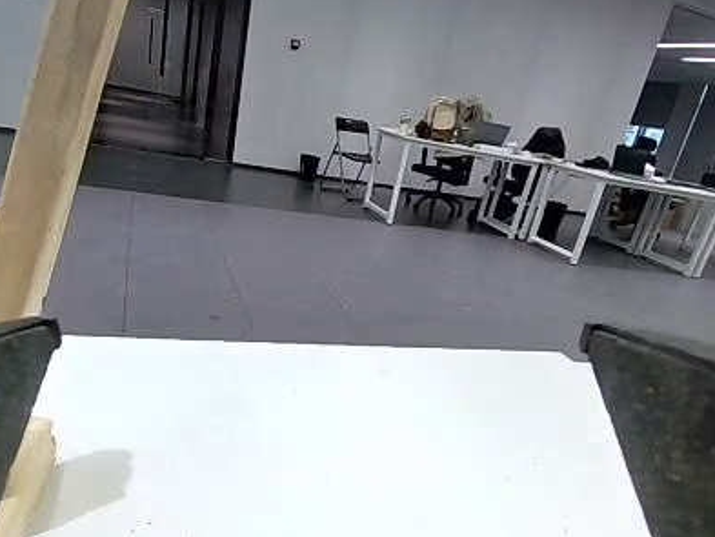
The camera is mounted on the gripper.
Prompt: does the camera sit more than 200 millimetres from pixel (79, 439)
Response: Yes.

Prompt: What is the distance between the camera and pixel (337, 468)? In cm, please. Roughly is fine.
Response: 35 centimetres.

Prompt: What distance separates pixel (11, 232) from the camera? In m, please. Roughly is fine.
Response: 0.23 metres.

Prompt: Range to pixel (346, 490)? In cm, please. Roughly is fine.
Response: 33 centimetres.

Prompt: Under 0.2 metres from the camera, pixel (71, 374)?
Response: No.

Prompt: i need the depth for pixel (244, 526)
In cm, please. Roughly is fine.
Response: 29 centimetres.

